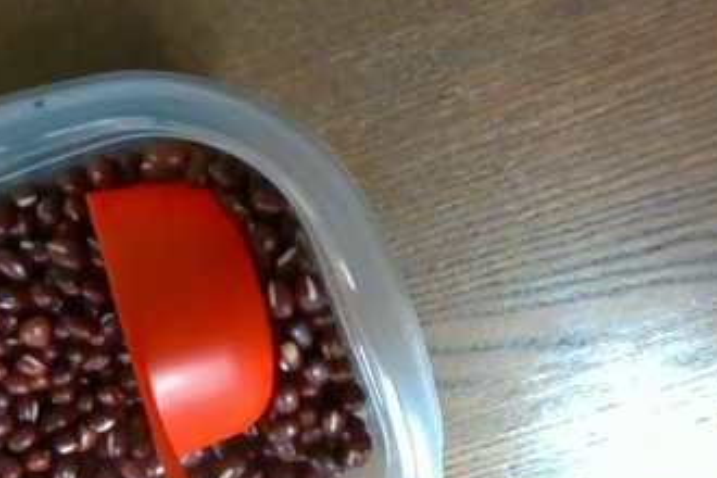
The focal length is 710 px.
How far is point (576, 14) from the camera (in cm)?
18.1
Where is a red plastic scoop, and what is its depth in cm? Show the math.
Location: (187, 290)
Edge pixels: (153, 430), (269, 399)
Span in pixels = √((269 - 153)² + (430 - 399)²) = 120 px
True span ≈ 2.5 cm
Depth = focal length · true span / span in pixels = 710 · 2.5 / 120 = 14.8 cm
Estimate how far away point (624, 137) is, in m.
0.188
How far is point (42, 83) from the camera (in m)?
0.184
